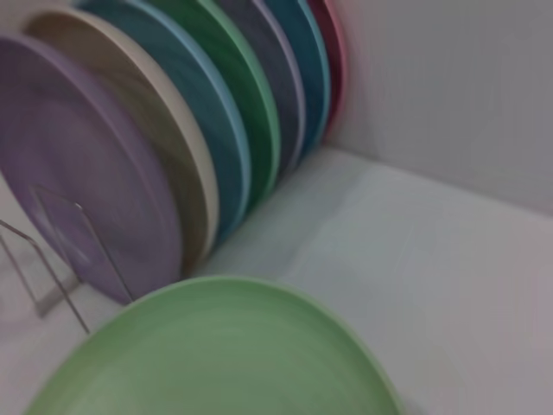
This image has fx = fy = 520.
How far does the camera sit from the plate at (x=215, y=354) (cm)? The camera is 28.8 cm from the plate at (x=215, y=354).
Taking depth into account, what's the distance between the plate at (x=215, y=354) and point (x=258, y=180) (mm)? approx 157 mm
